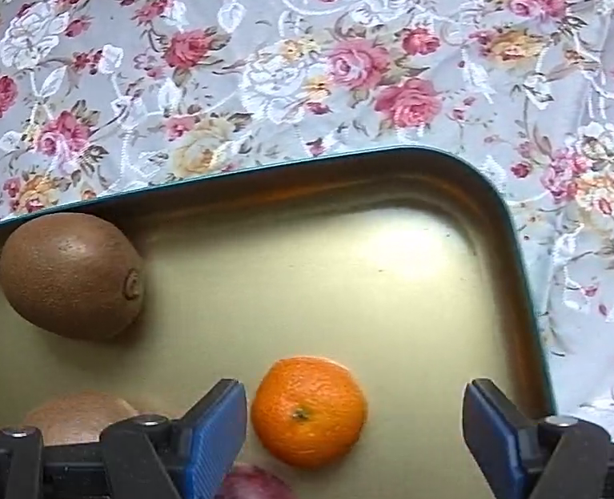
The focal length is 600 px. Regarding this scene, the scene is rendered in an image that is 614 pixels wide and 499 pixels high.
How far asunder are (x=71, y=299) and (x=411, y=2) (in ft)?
0.68

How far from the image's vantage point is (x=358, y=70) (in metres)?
0.27

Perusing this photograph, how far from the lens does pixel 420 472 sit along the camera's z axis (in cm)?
22.2

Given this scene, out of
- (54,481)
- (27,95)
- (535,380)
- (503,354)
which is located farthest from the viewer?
(27,95)

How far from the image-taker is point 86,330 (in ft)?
0.73

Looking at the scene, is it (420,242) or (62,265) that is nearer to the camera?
(62,265)

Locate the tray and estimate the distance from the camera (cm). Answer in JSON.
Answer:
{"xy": [419, 331], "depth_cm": 23.6}

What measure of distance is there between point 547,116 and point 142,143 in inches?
7.38

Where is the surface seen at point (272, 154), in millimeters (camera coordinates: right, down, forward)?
(-15, -41, 260)

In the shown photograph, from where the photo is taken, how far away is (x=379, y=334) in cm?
23.7

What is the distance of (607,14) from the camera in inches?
10.27

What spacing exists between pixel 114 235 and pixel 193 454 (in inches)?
5.19

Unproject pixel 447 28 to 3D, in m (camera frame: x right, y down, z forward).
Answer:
(0.066, -0.107, 0.268)

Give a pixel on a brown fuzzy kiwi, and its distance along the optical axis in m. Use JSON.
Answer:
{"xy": [73, 276], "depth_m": 0.208}

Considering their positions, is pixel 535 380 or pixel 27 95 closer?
pixel 535 380

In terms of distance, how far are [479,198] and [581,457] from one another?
155 millimetres

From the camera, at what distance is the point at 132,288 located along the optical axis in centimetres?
22.3

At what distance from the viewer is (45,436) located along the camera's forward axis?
197 millimetres

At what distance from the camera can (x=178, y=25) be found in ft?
0.93
